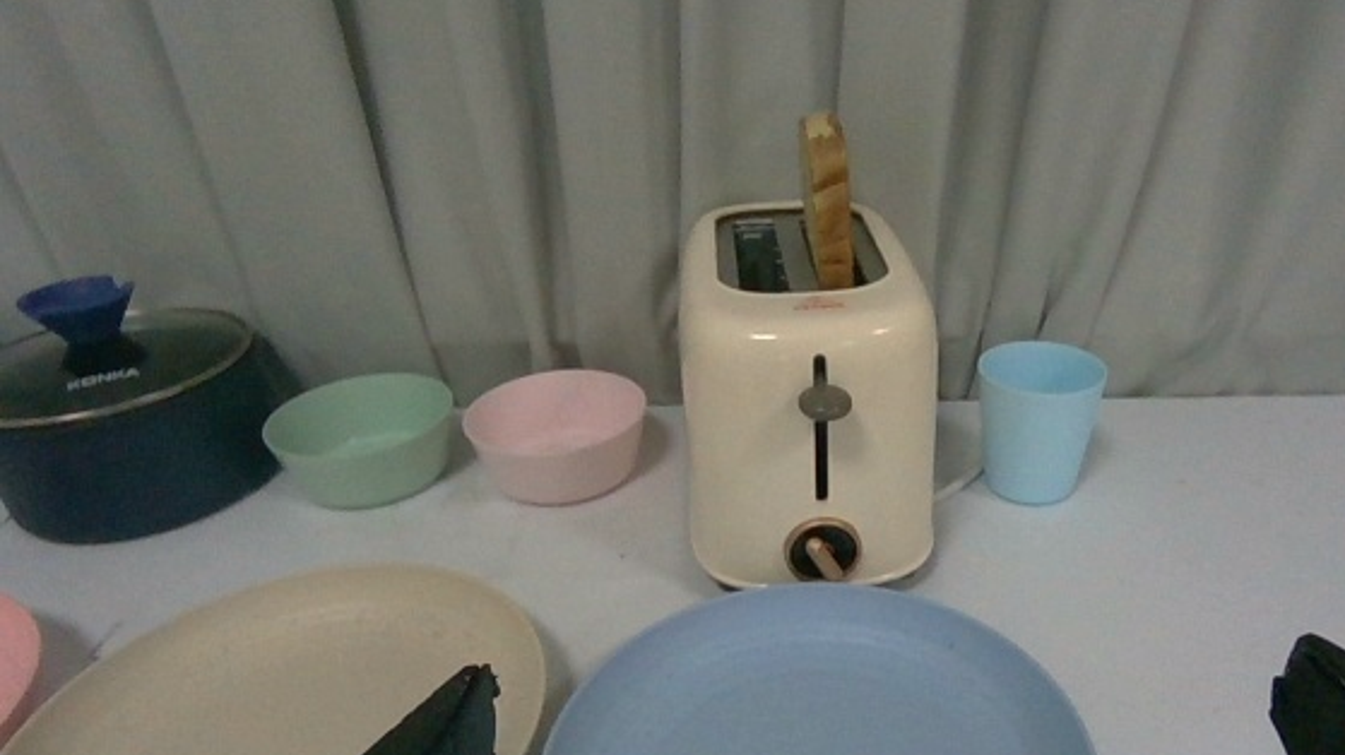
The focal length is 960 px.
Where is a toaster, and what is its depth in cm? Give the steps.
Pixel: (809, 383)
Opposite edges: (683, 395), (935, 390)
Span in pixels = sqrt((935 - 683)^2 + (395 - 390)^2) = 252 px
Actual span ≈ 12.6 cm
Distance from the camera = focal length * actual span / span in pixels = 960 * 12.6 / 252 = 48.0 cm
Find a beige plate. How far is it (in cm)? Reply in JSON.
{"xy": [184, 746], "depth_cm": 43.2}
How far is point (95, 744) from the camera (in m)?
0.424
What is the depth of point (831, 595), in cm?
48.9
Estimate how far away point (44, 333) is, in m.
0.641
